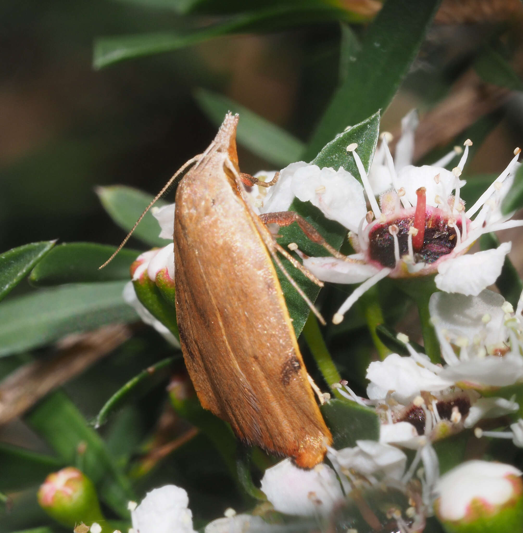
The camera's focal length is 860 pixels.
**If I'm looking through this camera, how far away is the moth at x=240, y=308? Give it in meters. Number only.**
0.037

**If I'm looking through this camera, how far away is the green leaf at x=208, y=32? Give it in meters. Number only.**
0.052

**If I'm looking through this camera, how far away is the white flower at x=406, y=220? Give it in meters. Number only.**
0.039

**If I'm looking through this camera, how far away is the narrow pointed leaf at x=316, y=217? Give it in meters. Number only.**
0.039

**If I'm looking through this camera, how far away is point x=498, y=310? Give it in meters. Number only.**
0.036

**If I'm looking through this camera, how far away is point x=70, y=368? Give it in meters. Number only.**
0.049

